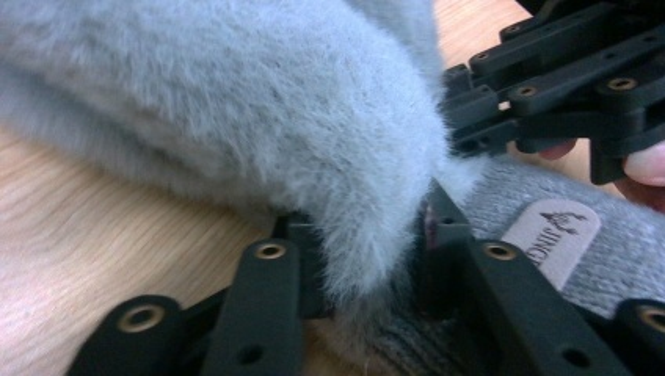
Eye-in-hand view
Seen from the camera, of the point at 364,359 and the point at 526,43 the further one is the point at 526,43.
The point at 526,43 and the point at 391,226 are 8.3 cm apart.
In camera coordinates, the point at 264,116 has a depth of 7.2 cm.
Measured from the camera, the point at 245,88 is 7.2 cm away.
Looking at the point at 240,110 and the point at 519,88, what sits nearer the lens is the point at 240,110.
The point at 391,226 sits 7.7 cm from the camera.
